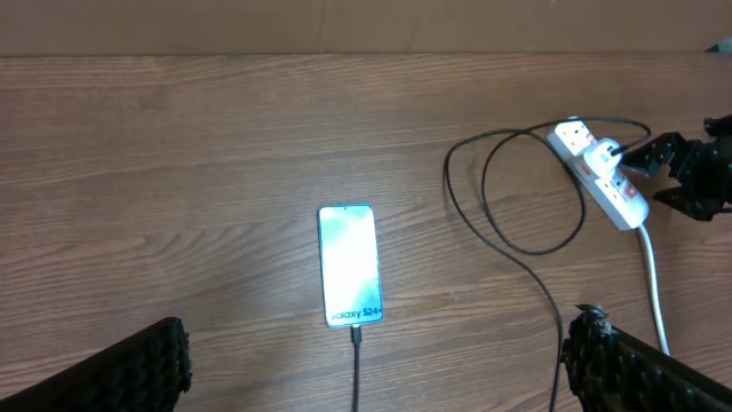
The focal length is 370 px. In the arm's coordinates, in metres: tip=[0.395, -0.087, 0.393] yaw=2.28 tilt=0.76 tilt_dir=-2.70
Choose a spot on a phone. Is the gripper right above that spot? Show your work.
Phone: at (349, 256)
Spot straight below the gripper: (288, 315)
Gap right in the image ~ 0.075 m
Gap up in the image ~ 0.077 m
Image right, in the arm's axes = (cos(yaw), sin(yaw)) = (cos(2.28), sin(2.28)) = (-0.651, 0.759)
Image up, in the arm's axes = (-sin(yaw), cos(yaw)) = (-0.759, -0.651)
Move = gap right * image right + gap up * image up = 0.075 * (-0.651, 0.759) + 0.077 * (-0.759, -0.651) = (-0.107, 0.007) m
Target = tip + move = (0.395, -0.087) + (-0.107, 0.007) = (0.288, -0.080) m
Length of the move = sqrt((-0.107)**2 + 0.007**2) = 0.107 m
Lined up (within 0.02 m)? 0.107 >= 0.02, so no
